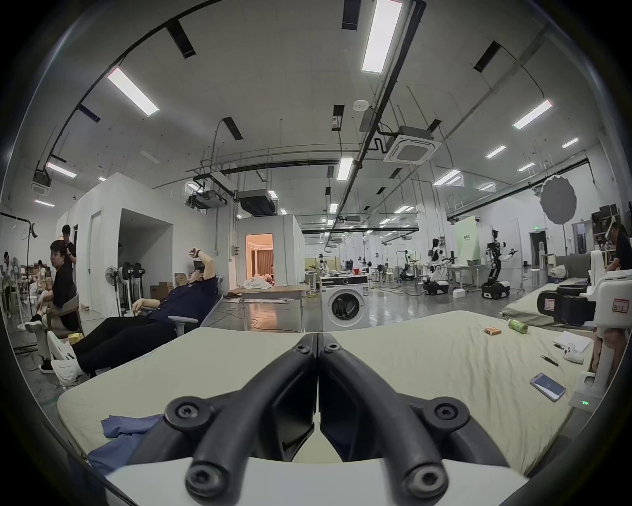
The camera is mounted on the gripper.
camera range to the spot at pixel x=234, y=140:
5.276 m
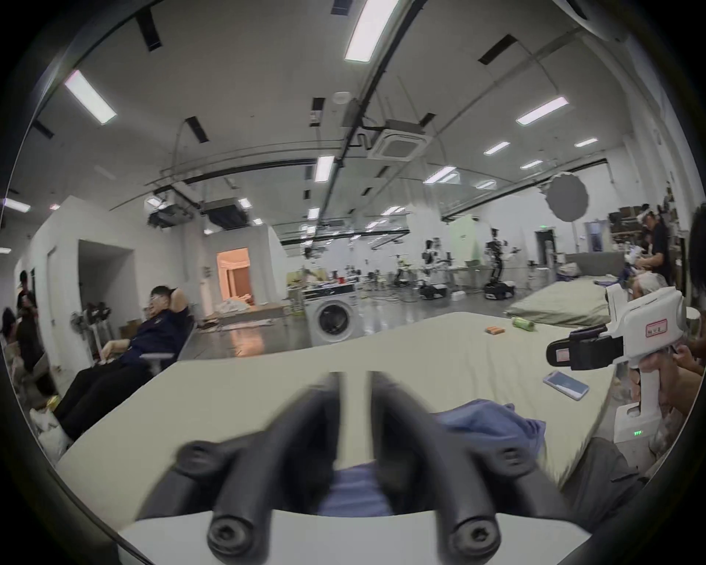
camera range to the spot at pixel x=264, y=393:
0.651 m
